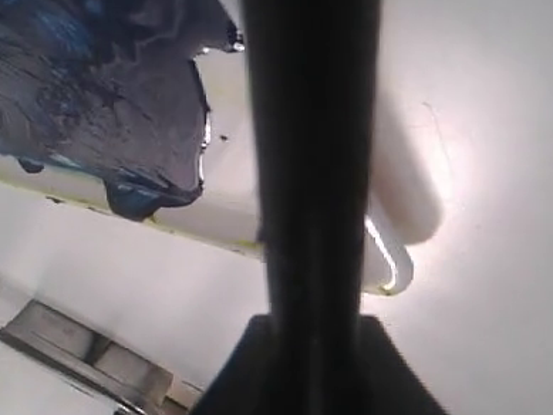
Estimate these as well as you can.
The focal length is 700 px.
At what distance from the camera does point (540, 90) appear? It's roughly 12.2 centimetres from the lens.
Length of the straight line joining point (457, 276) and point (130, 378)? About 73.2 centimetres, straight-line.
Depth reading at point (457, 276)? Its depth is about 20.5 centimetres.
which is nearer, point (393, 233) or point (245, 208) That's point (393, 233).
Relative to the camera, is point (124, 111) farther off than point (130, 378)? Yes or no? No.
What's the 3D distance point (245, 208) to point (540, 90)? Approximately 13.4 centimetres.
